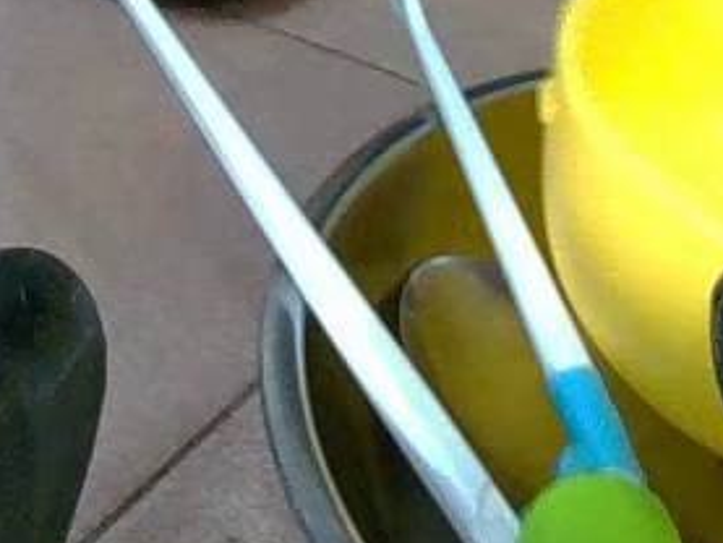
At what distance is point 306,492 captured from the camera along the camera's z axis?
0.125 metres

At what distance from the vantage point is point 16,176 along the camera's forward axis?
21.7 cm

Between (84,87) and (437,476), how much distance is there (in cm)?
15.3

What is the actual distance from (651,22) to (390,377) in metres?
0.084

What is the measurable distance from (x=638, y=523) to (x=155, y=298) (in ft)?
0.328

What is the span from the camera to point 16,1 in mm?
275

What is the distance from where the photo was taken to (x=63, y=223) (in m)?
0.207

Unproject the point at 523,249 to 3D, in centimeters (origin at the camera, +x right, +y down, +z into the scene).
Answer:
(2.4, -0.3, 15.5)

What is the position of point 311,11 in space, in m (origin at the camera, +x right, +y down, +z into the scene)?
(-0.013, -0.068, 0.276)

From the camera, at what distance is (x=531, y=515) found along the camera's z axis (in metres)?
0.126

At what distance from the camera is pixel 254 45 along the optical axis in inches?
10.37

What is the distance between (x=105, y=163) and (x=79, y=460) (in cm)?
13.7

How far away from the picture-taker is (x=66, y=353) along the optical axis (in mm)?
90

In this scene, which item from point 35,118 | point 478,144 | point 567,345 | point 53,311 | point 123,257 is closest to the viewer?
point 53,311

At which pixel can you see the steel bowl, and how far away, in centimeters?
(340, 515), 12.3 centimeters

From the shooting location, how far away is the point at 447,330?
17.2 centimetres

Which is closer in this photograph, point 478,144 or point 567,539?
point 567,539
